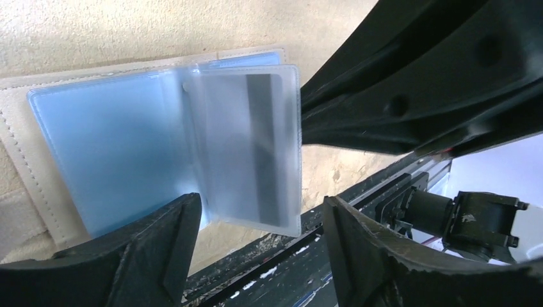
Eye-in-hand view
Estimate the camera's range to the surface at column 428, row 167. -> ~534mm
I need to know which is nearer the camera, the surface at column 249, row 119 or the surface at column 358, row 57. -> the surface at column 358, row 57
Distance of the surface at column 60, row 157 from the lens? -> ~118mm
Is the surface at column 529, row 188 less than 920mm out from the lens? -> yes
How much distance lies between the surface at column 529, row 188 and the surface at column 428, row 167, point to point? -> ~233mm
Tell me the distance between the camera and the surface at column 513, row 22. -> ~64mm
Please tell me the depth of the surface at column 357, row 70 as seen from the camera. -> ~110mm
